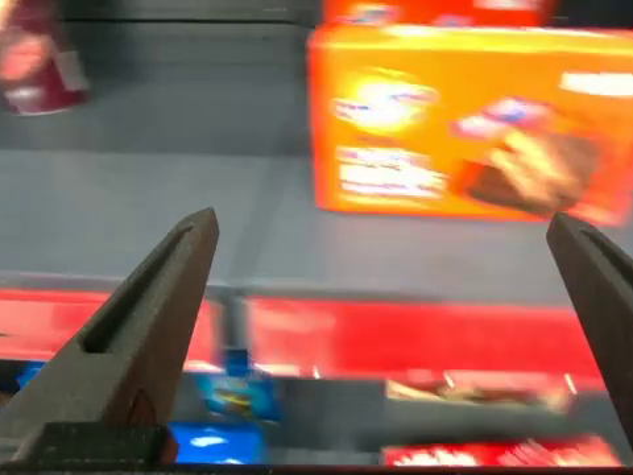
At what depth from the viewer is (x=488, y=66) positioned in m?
0.214

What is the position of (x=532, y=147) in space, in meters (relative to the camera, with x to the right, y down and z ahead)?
(0.123, -0.052, 0.235)

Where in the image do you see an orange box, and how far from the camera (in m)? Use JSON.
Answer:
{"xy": [503, 126], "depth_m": 0.231}

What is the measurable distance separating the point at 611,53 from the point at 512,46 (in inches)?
1.91

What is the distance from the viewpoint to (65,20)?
45.6 cm

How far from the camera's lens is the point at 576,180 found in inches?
9.52

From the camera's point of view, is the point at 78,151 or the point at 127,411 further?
the point at 78,151

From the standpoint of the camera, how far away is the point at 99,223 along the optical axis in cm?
28.4

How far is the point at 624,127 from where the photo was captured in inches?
8.63

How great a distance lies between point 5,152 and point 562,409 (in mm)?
713

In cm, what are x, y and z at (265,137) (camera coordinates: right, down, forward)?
(-4.1, -8.3, 36.5)

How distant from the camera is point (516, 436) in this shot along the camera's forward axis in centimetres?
56.3

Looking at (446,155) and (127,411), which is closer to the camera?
(127,411)

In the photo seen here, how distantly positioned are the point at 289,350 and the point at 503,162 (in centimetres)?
16.3

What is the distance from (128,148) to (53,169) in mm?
55

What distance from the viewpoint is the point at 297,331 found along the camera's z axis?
0.235 meters

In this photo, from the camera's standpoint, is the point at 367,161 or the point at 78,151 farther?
the point at 78,151

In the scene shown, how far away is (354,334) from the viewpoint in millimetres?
230
